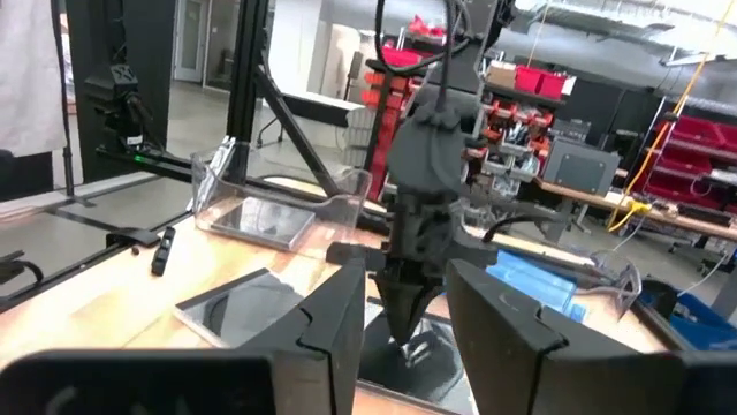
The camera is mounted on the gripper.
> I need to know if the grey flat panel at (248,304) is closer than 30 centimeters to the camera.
no
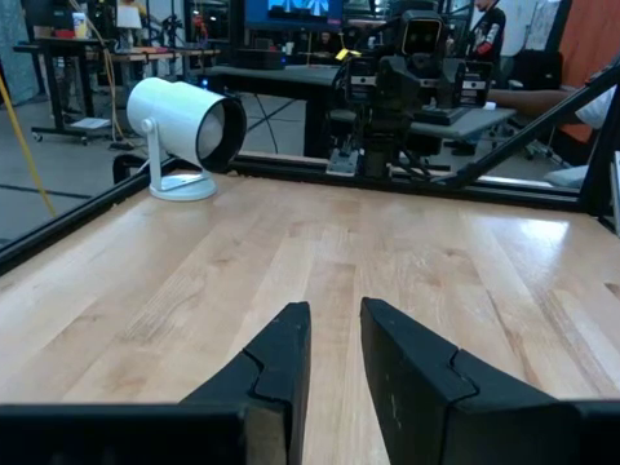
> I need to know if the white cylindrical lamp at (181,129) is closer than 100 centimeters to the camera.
yes
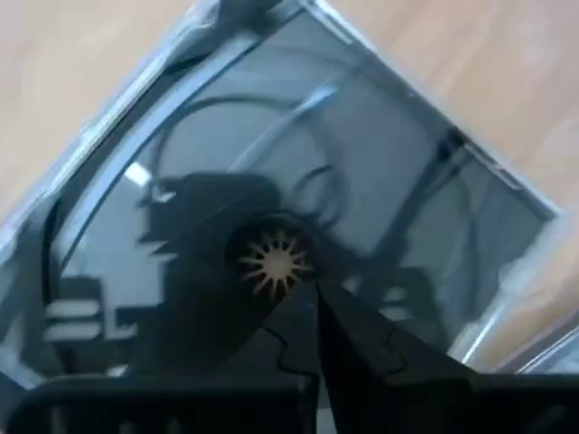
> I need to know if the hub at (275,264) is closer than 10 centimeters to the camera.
no
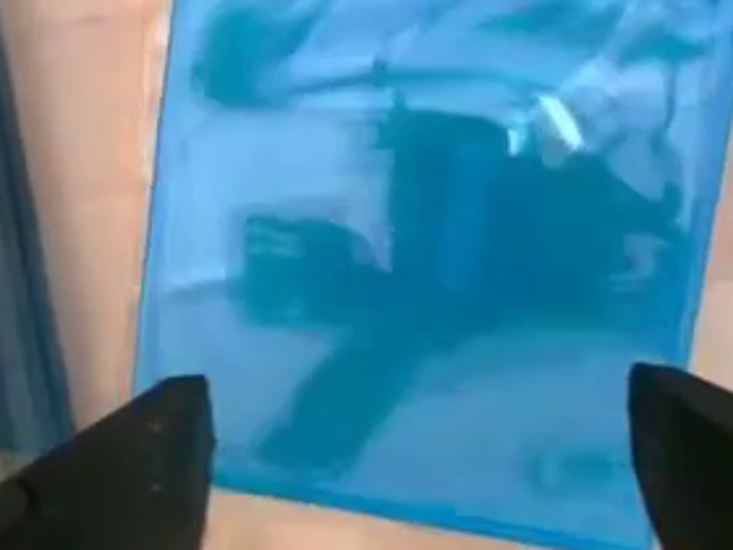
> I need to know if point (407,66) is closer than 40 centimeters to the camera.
yes
